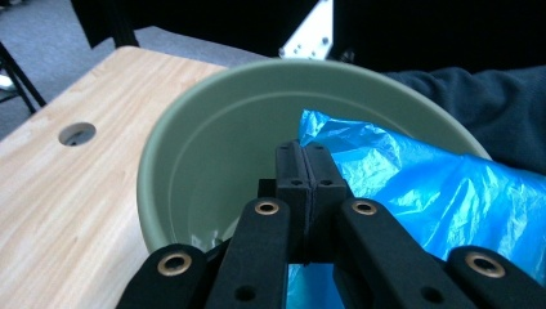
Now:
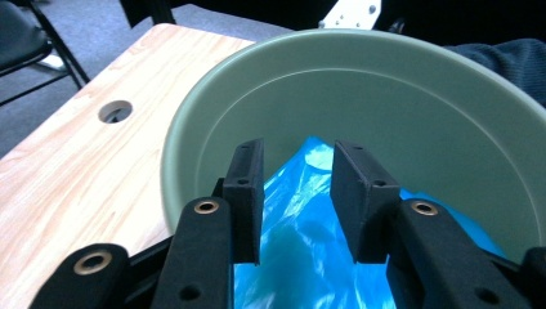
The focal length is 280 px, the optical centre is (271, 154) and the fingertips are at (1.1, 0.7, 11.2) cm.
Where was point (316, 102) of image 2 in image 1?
[279, 125]
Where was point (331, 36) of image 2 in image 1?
[293, 66]
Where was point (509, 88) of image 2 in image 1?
[438, 110]
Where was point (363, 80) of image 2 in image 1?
[321, 103]
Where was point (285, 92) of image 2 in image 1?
[250, 116]
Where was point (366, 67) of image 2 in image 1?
[323, 92]
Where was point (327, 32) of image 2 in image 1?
[290, 62]
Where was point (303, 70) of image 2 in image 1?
[268, 94]
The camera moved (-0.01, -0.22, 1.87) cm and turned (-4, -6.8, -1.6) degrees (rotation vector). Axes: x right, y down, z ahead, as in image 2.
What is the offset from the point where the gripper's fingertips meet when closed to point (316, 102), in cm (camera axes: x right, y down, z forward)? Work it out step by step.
Same point in image 1: (279, 125)
Lens distortion: small
With the camera's turn undone = (279, 125) rotated by (4, 6.8, 1.6) degrees = (314, 105)
Parallax in y = 105 - 102 = 3 px, too small to triangulate
Depth: about 23.1 cm
Right of the camera = (x - centre x) * depth / focal length = (316 - 271) * 23.1 / 280 = 3.7 cm
Down from the camera = (y - centre y) * depth / focal length = (102 - 154) * 23.1 / 280 = -4.3 cm
From the fingertips = (right, down, depth) - fingertips = (3.7, -4.3, 23.1) - (1.1, 0.7, 11.2) = (2.6, -5.0, 11.9) cm
Would the fingertips close on that exact spot? no
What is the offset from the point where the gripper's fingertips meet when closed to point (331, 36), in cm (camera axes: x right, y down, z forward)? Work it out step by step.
Same point in image 1: (293, 66)
Lens distortion: small
With the camera's turn undone = (293, 66) rotated by (4, 6.8, 1.6) degrees = (331, 43)
Parallax in y = 43 - 36 = 7 px, too small to triangulate
Depth: about 20.4 cm
Right of the camera = (x - centre x) * depth / focal length = (331 - 271) * 20.4 / 280 = 4.4 cm
Down from the camera = (y - centre y) * depth / focal length = (36 - 154) * 20.4 / 280 = -8.6 cm
From the fingertips = (right, down, depth) - fingertips = (4.4, -8.6, 20.4) - (1.1, 0.7, 11.2) = (3.3, -9.3, 9.2) cm
Would the fingertips close on that exact spot? no
